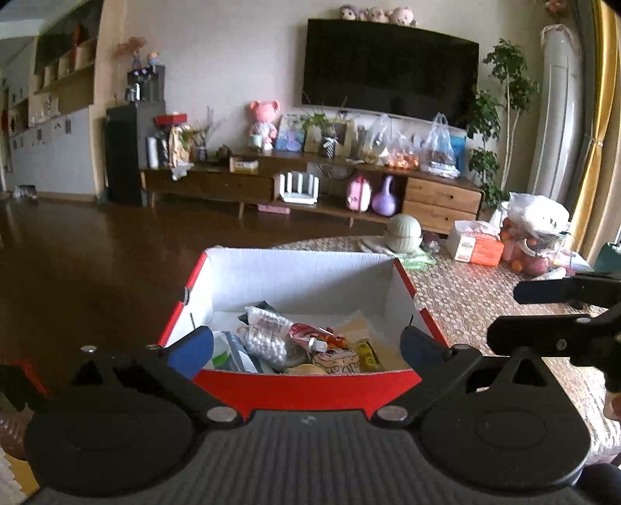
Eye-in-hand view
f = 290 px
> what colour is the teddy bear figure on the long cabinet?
the bear figure is pink.
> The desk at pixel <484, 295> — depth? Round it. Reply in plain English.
I'd say 0.53 metres.
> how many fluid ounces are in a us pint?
16 fluid ounces
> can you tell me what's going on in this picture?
a black gripper is in front of an open box of packaged bits and pieces on a table, with a living room behind it.
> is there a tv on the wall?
yes, there is
